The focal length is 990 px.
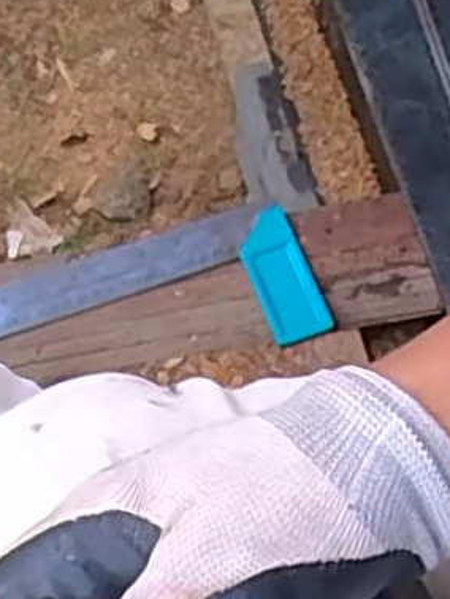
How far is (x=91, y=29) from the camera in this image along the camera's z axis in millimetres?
1911

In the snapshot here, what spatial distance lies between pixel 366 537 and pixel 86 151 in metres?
1.572

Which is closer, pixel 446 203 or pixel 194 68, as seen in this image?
pixel 446 203

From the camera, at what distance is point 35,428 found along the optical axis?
0.407 m

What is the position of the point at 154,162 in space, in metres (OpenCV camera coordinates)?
(-0.124, -0.240, 1.735)

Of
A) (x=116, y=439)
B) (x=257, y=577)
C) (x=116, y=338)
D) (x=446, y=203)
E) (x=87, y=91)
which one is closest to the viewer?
(x=257, y=577)

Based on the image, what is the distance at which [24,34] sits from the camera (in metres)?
1.873

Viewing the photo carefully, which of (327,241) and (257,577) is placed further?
(327,241)

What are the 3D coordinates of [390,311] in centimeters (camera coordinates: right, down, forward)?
(11.8, 0.9, 71.1)

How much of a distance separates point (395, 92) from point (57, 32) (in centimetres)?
137.3

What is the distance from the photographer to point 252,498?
0.774 feet

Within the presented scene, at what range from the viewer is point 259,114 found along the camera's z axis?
1472 millimetres

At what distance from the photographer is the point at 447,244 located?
22.80 inches

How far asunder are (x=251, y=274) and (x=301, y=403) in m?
0.437

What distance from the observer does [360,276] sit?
70.6 cm

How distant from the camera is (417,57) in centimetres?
64.5

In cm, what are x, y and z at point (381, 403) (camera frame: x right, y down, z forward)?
(4.0, 2.6, 25.3)

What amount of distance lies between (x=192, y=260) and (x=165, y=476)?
46.1cm

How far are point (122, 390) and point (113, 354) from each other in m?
0.286

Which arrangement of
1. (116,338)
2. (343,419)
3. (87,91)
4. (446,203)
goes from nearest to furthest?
(343,419)
(446,203)
(116,338)
(87,91)

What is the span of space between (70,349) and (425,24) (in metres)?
0.321

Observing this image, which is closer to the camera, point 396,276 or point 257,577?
point 257,577

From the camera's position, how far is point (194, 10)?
1.915m
